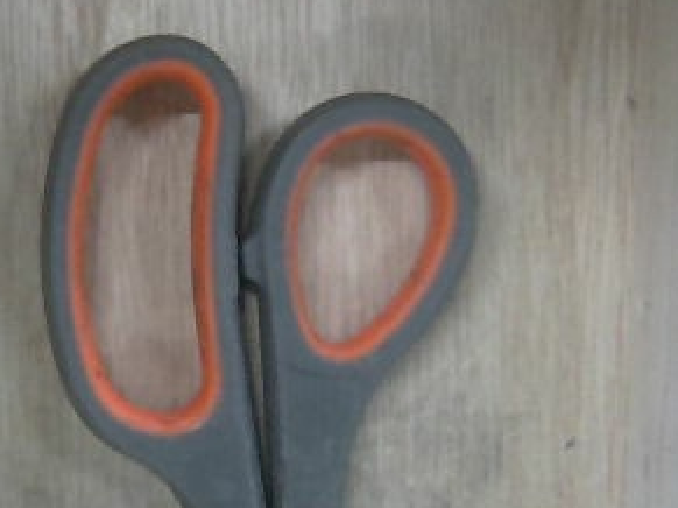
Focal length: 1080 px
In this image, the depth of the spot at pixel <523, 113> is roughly 205 millimetres.
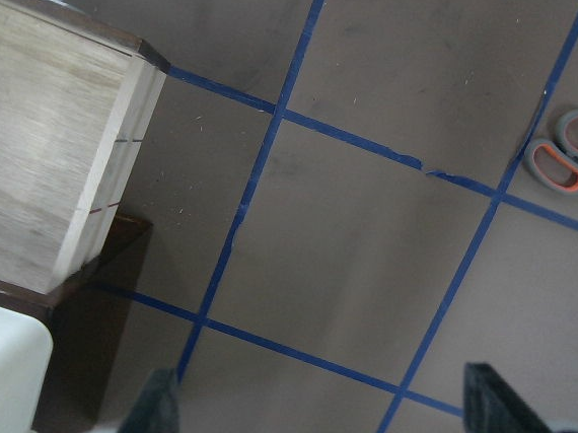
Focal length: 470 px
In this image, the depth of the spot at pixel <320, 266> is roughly 500 millimetres.
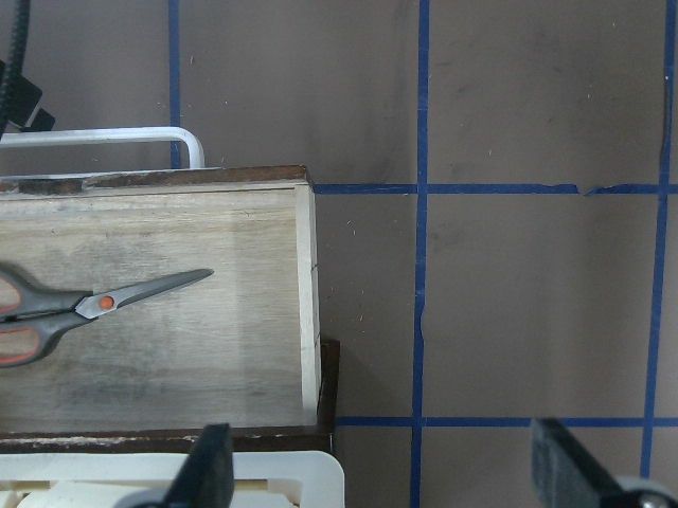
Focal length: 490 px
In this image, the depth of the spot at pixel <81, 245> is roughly 373 millimetres.
